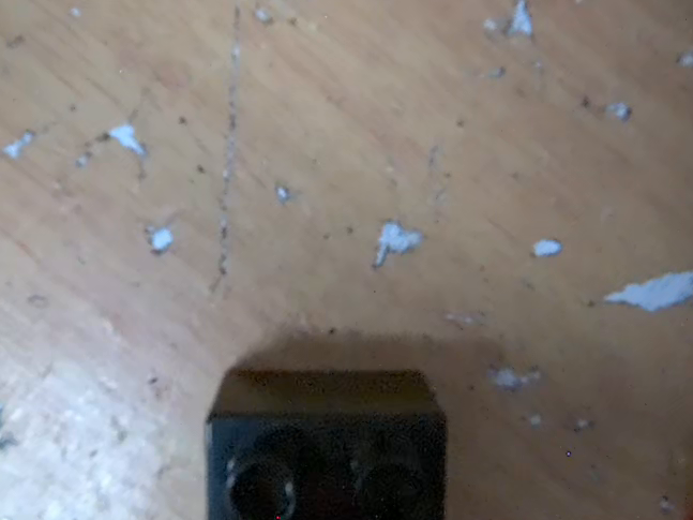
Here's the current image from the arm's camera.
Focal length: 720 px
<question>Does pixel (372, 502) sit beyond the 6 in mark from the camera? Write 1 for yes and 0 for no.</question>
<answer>0</answer>
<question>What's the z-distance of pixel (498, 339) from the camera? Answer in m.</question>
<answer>Looks like 0.114 m.</answer>
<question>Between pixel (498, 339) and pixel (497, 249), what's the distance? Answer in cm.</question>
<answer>1.3 cm</answer>
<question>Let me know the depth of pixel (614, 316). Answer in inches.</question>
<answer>That's 4.5 in.</answer>
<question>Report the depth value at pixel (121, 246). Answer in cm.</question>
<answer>10.8 cm, roughly.</answer>
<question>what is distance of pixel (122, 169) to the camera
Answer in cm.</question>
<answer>I'd estimate 10.6 cm.</answer>
